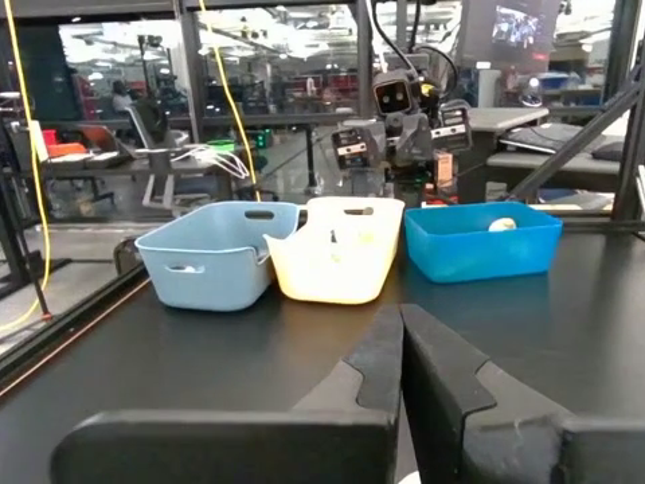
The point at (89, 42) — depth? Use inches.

approximately 140.3 in

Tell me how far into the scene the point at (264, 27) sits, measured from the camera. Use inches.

approximately 135.5 in

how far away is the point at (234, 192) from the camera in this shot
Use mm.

approximately 2348 mm

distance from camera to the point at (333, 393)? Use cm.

approximately 6.2 cm

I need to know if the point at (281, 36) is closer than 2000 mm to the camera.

nope

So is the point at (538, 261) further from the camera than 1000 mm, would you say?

nope

